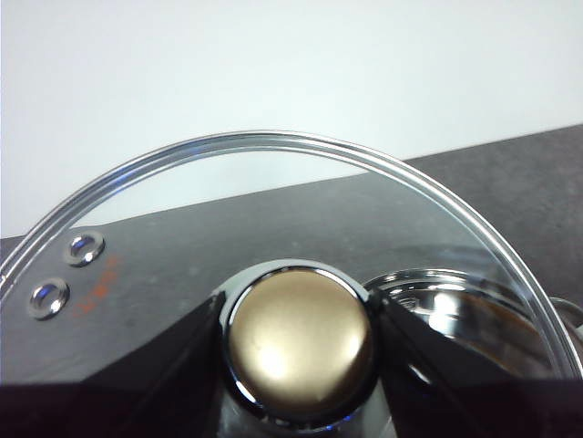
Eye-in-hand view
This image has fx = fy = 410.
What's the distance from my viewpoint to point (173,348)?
About 9.5cm from the camera.

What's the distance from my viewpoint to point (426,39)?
About 76.3cm from the camera.

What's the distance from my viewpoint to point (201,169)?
About 80.8cm from the camera.

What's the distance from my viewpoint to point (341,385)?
About 10.5cm from the camera.

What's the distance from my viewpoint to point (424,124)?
About 86.8cm from the camera.

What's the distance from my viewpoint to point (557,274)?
About 61.0cm from the camera.

